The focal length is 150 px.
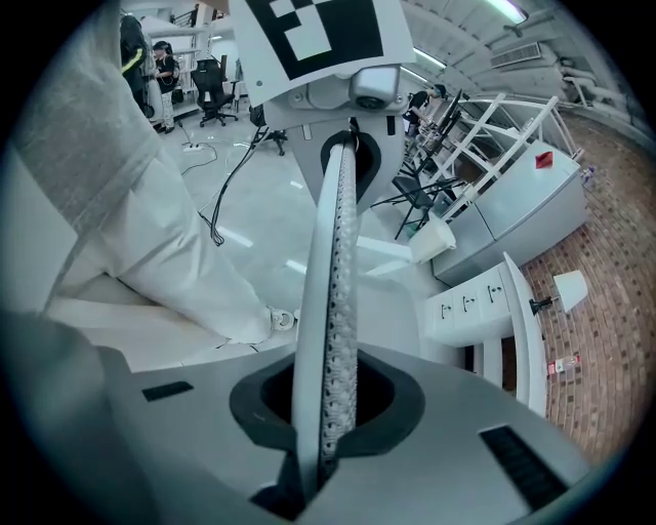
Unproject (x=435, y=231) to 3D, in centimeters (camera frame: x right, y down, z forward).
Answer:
(86.2, -27.4, 112.7)

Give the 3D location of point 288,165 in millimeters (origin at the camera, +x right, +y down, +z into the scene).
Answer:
(-471, -1084, 1496)

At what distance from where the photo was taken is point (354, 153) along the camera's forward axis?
103 millimetres

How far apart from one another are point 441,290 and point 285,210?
1624 mm

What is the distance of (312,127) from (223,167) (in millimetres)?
1758

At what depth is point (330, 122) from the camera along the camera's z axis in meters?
0.09

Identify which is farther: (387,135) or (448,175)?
(448,175)

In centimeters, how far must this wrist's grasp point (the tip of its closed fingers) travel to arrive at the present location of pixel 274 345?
77.9

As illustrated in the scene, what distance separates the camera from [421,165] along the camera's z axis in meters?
2.41

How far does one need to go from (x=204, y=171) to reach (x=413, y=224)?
2.23 metres

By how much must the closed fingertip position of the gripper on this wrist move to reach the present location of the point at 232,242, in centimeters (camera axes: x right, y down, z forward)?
(-64.5, -19.5, 80.1)

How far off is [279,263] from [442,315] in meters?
1.22

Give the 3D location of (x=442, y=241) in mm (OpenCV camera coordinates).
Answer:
(902, -184, 1091)

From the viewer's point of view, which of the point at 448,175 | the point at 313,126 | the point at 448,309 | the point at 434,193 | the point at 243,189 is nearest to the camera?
the point at 313,126

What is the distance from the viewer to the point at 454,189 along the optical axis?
129.4 cm

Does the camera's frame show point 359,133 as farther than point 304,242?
No

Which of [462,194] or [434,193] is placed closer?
[462,194]

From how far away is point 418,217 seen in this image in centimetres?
168.3

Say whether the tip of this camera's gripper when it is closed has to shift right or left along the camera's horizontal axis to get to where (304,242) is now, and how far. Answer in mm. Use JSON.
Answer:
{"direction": "left", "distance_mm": 181}

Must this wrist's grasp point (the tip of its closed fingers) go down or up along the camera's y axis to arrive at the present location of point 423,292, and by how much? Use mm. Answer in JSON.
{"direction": "down", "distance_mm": 204}

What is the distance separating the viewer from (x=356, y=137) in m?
0.11

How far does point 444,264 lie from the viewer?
4.154ft

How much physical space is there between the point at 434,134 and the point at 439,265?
2769mm

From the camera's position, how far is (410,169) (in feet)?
8.63

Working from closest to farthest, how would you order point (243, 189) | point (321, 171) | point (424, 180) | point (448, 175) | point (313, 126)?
point (313, 126) → point (321, 171) → point (243, 189) → point (448, 175) → point (424, 180)

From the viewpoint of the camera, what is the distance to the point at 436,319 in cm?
101.4

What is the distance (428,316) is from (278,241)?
130.1 centimetres
